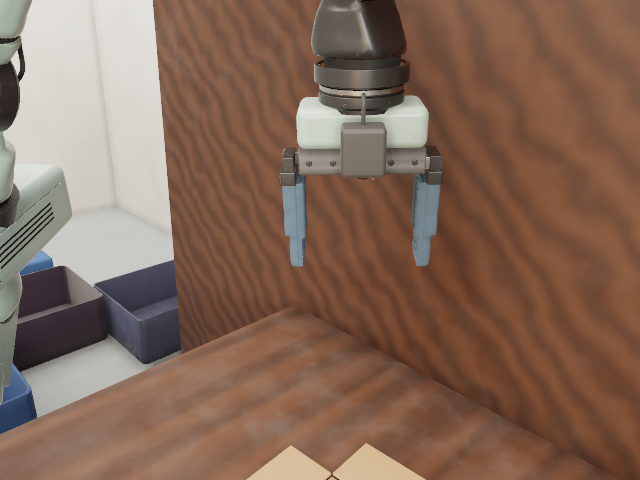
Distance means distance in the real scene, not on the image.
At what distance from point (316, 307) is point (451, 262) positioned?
23.3 cm

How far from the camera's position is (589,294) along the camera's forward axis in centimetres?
44.5

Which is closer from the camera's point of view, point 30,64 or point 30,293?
point 30,293

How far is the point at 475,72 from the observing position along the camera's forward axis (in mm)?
469

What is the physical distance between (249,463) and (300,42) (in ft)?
1.496

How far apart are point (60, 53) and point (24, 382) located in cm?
225.0

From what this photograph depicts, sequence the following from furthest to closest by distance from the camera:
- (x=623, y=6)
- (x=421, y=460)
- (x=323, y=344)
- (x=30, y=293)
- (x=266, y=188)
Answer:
(x=30, y=293), (x=266, y=188), (x=323, y=344), (x=421, y=460), (x=623, y=6)

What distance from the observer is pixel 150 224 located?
3135mm

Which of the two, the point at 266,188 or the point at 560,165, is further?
the point at 266,188

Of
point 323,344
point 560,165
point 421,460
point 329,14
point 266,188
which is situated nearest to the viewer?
point 329,14

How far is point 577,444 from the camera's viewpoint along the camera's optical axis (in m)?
0.487

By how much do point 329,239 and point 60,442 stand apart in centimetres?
36.0

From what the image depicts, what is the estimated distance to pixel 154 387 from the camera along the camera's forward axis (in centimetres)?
56.8

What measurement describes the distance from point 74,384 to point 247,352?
4.435ft

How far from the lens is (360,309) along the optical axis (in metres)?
0.651

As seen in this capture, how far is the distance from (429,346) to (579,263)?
198 mm

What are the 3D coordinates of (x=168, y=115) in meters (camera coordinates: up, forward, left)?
(0.205, 0.863, 0.250)

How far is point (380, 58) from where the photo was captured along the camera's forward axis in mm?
350

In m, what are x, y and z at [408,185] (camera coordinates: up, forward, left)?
(0.057, 0.552, -0.093)

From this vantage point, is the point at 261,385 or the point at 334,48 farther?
the point at 261,385

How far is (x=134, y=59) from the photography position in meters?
2.808

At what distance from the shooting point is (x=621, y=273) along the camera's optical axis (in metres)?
0.423

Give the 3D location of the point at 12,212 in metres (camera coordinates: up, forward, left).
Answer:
(0.036, 0.686, 0.403)
